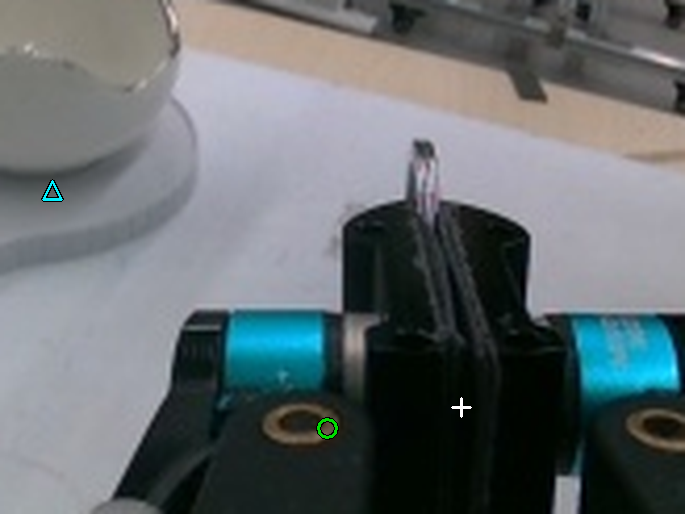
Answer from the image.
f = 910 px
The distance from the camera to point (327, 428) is 69 mm.
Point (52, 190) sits 417 mm from the camera.
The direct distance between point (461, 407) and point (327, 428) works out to 16 mm.
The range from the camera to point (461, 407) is 80 mm.
